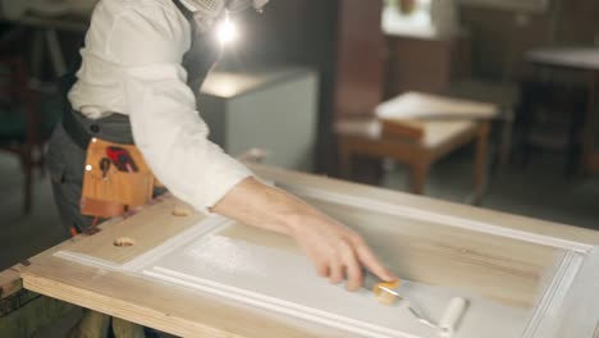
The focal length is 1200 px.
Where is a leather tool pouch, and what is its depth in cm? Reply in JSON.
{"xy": [114, 182], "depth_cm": 288.2}
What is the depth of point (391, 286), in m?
2.377
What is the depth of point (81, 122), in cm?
291.2
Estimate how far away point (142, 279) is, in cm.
240.1
